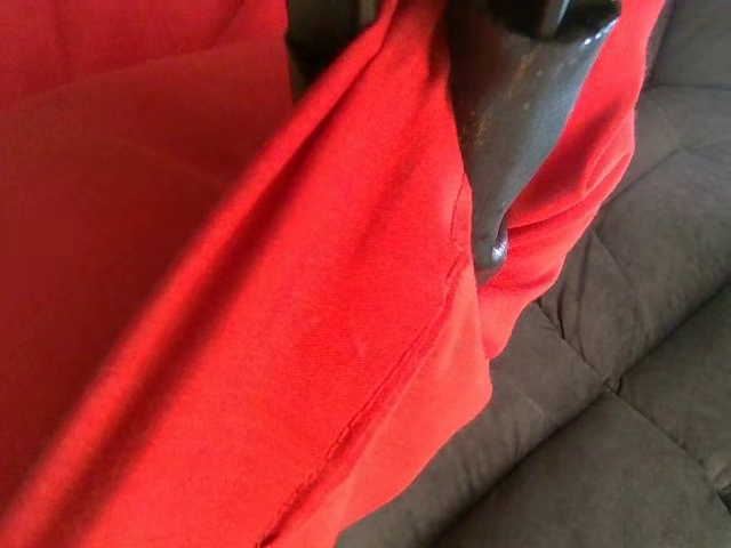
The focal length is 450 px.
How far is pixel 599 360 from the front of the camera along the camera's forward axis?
62.3 cm

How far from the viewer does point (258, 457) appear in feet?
0.200

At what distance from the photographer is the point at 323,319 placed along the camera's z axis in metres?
0.061

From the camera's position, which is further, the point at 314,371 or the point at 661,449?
the point at 661,449

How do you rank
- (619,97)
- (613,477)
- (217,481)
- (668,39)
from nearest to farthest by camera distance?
(217,481) < (619,97) < (613,477) < (668,39)

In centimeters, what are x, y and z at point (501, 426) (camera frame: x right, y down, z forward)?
(16.8, 18.4, 56.3)

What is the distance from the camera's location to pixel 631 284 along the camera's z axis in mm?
652

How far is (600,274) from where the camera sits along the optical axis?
0.660 m

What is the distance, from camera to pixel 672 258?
2.171ft

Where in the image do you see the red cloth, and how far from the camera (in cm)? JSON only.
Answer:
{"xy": [287, 320], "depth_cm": 5.9}

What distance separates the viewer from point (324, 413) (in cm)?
6.2

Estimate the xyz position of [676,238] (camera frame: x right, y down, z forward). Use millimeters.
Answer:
(467, -63, 672)

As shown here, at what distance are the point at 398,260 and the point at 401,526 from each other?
53.0 cm

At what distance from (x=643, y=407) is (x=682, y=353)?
9.8cm

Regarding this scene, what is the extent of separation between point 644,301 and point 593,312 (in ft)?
0.254

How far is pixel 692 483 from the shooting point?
1.692ft

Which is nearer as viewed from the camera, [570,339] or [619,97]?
[619,97]

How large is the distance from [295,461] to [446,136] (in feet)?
0.158
